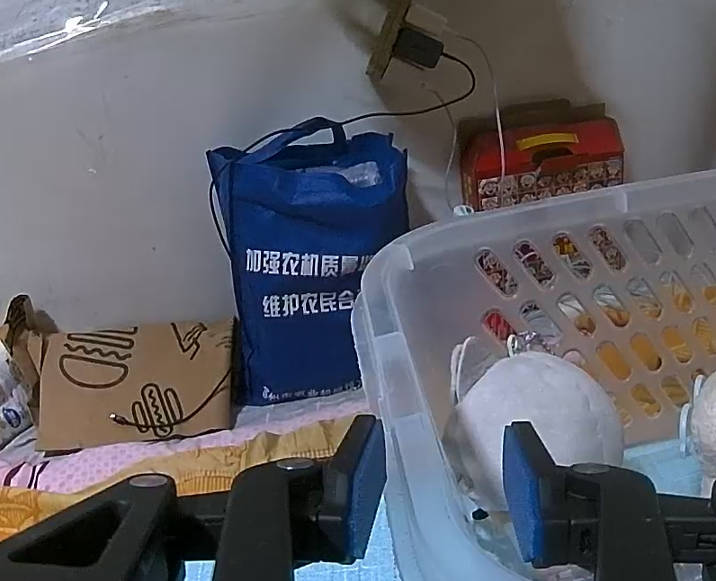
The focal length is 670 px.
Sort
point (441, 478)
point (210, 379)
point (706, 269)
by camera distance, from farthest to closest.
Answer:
point (210, 379) > point (706, 269) > point (441, 478)

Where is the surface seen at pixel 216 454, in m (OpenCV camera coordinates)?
(-0.188, 0.212, 0.846)

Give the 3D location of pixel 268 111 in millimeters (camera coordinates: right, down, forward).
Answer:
(-131, -252, 927)

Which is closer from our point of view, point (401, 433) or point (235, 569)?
point (235, 569)

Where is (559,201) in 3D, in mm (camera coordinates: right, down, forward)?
(82, -36, 263)

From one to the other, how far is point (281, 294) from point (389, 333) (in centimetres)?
69.3

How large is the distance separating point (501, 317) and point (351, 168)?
2.084 ft

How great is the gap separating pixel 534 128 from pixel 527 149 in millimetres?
46

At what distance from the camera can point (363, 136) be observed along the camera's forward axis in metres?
0.94

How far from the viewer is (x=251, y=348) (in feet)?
3.09

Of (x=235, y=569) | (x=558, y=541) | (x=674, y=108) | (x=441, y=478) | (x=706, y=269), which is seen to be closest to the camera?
(x=235, y=569)

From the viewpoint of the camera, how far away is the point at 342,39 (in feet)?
2.97

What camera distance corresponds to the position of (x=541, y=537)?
0.10 metres

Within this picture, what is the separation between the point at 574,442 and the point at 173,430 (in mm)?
796

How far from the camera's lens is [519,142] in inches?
38.89

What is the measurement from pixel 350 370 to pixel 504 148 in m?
0.40

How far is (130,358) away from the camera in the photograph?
38.23 inches

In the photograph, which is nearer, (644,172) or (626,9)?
(626,9)

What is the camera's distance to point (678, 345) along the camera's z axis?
0.28 meters

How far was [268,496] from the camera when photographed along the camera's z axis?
9.2 centimetres

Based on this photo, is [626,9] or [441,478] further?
[626,9]

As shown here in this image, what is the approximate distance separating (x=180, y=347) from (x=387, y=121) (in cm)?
45.4

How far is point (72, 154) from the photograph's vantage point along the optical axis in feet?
2.93
